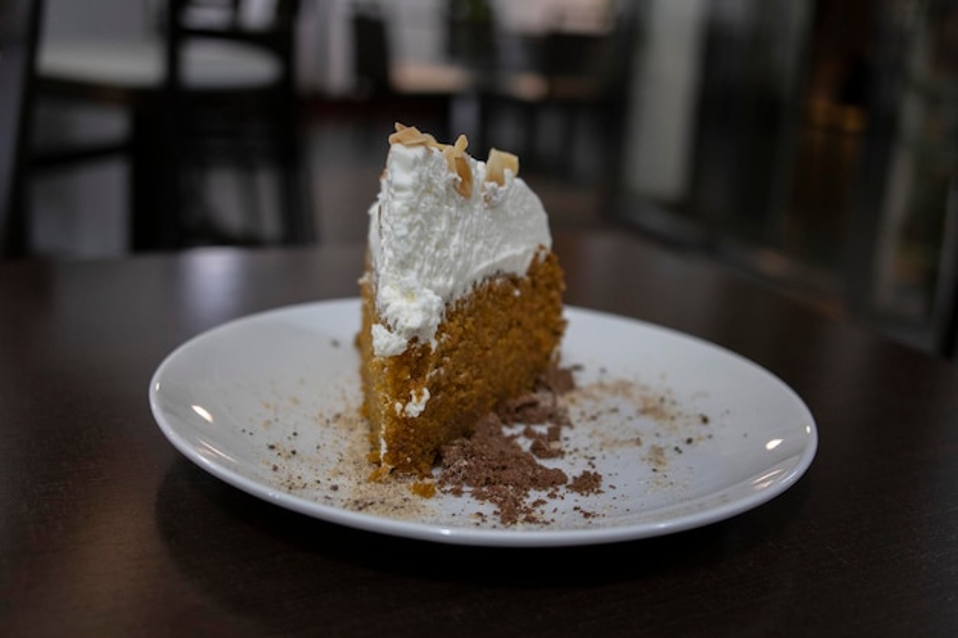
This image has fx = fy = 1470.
* **the point at 3,407–the whipped cream topping seen at 443,239 distance:** 14.6 centimeters
* **the whipped cream topping camera depth:** 44.7 centimeters
* **3D dist the cake layer seen at 459,363 to the slice of cake seen at 452,296:** 2.2 centimeters
* **the slice of cake seen at 452,296 distance from lens:** 45.7 centimeters
* **3D dist the point at 426,182 to the white ceramic plate seen at 623,429:** 10.4 centimeters
* **the cake layer camera depth:** 46.2 centimeters
* **the white ceramic plate range from camera:** 47.0 centimeters
* **estimated depth of the point at 3,407:** 45.5 centimeters
